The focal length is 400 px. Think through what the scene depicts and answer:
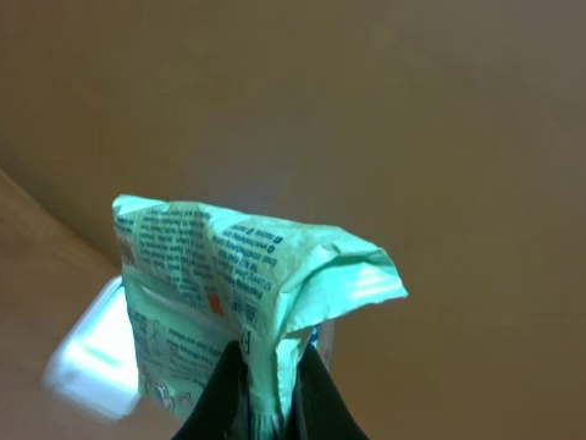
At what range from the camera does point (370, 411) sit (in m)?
0.509

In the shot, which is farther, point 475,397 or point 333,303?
point 475,397

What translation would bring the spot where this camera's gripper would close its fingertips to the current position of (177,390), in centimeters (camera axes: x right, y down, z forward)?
(-3.3, 1.8, 2.6)

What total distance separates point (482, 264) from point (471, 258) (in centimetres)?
1.1

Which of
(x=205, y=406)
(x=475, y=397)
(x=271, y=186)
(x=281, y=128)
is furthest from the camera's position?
(x=475, y=397)

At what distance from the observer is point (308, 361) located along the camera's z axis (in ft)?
0.265

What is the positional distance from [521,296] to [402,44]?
0.237m

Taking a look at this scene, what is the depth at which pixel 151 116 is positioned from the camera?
1.398ft

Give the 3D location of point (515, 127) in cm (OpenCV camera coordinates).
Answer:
(16.1, -6.7, 28.8)

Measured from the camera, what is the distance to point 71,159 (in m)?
0.517

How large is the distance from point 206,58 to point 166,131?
100 mm

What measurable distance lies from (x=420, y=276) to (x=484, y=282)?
0.181 ft

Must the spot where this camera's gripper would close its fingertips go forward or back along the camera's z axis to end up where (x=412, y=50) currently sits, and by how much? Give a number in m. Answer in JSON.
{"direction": "forward", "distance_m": 0.196}

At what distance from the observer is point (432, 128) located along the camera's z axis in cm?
31.1

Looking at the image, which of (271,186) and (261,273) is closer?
(261,273)

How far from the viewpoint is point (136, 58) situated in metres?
0.398

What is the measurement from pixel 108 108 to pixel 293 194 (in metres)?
0.242

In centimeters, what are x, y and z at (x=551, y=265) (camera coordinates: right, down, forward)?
(21.1, 3.7, 32.7)

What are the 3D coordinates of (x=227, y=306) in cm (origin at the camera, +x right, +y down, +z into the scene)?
(-1.5, 2.0, 9.2)

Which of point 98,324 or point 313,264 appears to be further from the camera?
point 98,324

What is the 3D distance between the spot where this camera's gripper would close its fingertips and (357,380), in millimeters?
439

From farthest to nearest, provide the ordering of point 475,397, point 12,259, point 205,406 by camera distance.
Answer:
point 12,259, point 475,397, point 205,406

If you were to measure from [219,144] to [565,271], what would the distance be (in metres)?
0.331

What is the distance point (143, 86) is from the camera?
411 mm

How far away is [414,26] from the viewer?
28.3cm

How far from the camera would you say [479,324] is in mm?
383

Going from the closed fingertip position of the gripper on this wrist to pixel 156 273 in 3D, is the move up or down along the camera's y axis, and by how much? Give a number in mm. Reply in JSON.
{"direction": "up", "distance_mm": 19}
